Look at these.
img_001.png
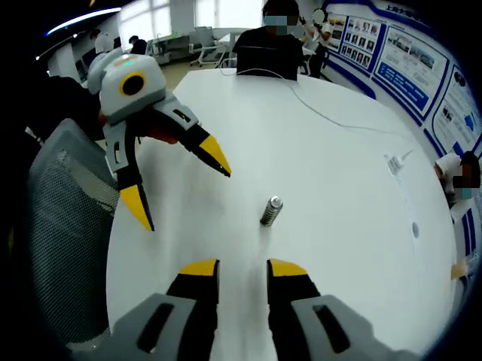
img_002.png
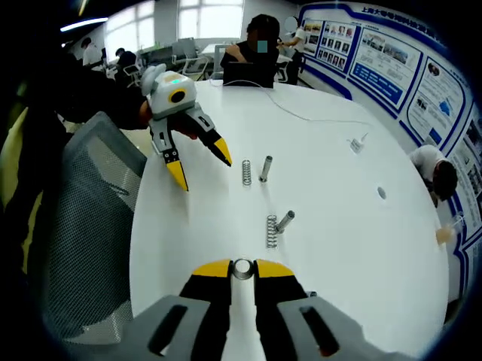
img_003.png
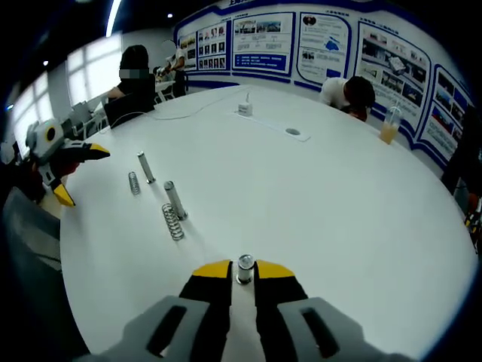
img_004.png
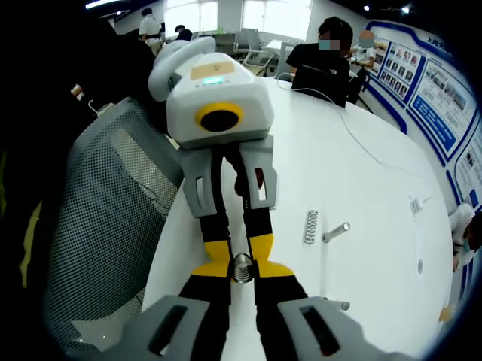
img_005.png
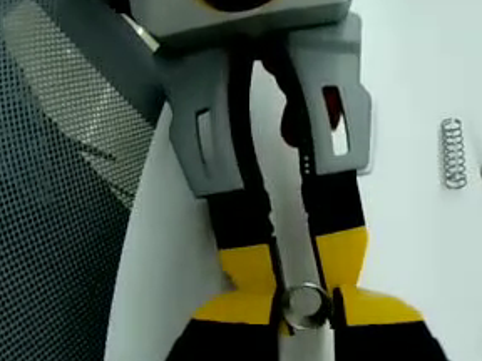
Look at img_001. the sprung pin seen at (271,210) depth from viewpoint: 154 millimetres.
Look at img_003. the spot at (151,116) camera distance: 507 millimetres.
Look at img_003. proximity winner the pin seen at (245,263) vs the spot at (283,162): The pin seen at (245,263).
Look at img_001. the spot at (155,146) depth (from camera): 260 millimetres.
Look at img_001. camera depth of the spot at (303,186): 229 millimetres.
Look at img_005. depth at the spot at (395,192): 211 millimetres.
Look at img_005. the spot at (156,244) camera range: 220 millimetres.
